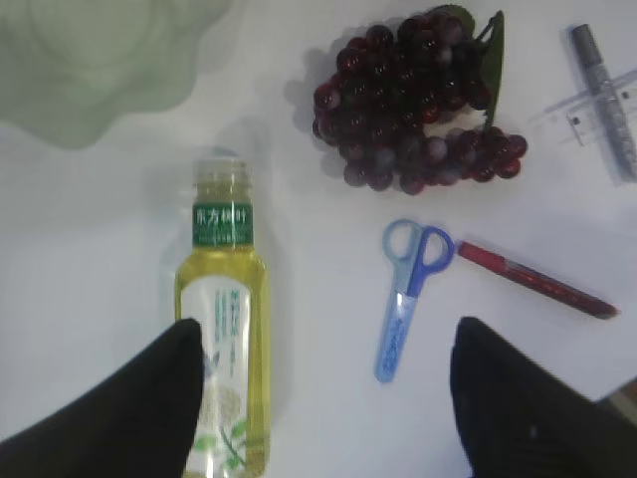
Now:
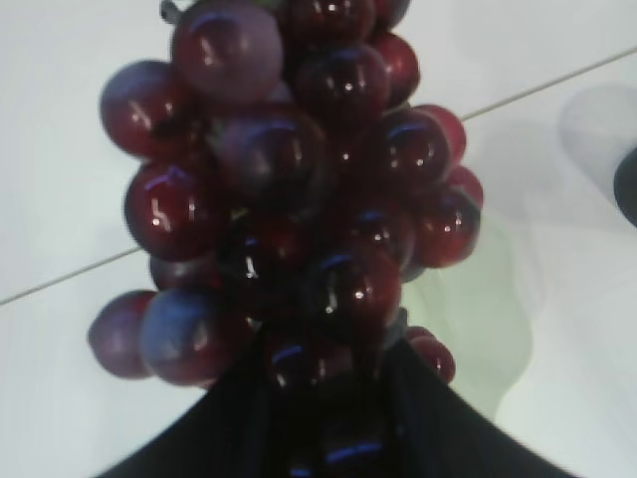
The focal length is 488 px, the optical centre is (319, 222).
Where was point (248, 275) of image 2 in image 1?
moved
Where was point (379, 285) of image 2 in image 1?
moved
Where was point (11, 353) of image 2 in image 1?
out of view
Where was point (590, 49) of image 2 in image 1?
out of view
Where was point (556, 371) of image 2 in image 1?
[278, 44]
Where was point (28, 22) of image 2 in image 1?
out of view
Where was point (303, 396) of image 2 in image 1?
moved
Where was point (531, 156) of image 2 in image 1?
out of view
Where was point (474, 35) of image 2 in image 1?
out of view
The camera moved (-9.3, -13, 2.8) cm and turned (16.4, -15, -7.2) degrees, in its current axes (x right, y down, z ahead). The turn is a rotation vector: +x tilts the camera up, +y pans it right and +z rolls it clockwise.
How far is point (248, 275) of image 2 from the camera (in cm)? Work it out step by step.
Same point in image 1: it moved, so can't triangulate
Estimated depth ≈ 8.7 cm
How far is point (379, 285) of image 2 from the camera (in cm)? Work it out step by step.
Same point in image 1: it moved, so can't triangulate
Estimated depth ≈ 8.2 cm
